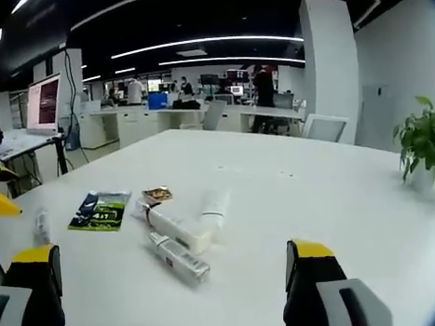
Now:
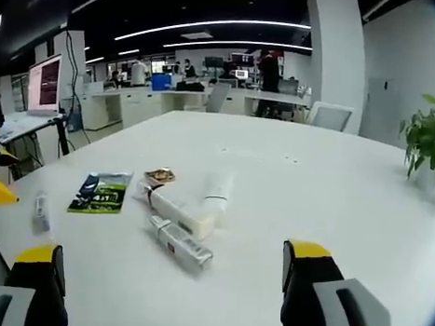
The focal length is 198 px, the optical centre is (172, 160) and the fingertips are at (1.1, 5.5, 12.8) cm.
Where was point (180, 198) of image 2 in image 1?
[177, 215]
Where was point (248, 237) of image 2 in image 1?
[245, 251]
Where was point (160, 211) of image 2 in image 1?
[158, 228]
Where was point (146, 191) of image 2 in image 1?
[145, 209]
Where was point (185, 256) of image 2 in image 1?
[183, 270]
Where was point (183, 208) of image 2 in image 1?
[181, 224]
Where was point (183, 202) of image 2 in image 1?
[181, 219]
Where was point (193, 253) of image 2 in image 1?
[190, 267]
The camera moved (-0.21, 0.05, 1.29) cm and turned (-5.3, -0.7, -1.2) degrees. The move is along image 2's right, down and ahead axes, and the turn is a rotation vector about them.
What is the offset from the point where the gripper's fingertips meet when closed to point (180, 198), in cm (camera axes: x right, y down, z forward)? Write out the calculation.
Same point in image 1: (177, 215)
Lens distortion: small
With the camera's turn undone = (177, 215) rotated by (5.3, 0.7, 1.2) degrees = (178, 196)
Shift in x = 178 − 180 = -2 px, too small to triangulate
Depth by eye ≈ 32.0 cm
Right of the camera ≈ 1.3 cm
Down from the camera ≈ 6.3 cm
Offset = (right, down, depth) − fingertips = (1.3, 6.3, 32.0) − (1.1, 5.5, 12.8) = (0.2, 0.8, 19.2) cm
Between the fingers? no
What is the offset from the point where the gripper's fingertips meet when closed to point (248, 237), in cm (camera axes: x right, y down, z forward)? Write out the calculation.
Same point in image 1: (245, 251)
Lens distortion: too large to triangulate
Depth by eye ≈ 27.4 cm
Right of the camera ≈ 11.8 cm
Down from the camera ≈ 12.1 cm
Offset = (right, down, depth) − fingertips = (11.8, 12.1, 27.4) − (1.1, 5.5, 12.8) = (10.7, 6.6, 14.6) cm
Between the fingers? no
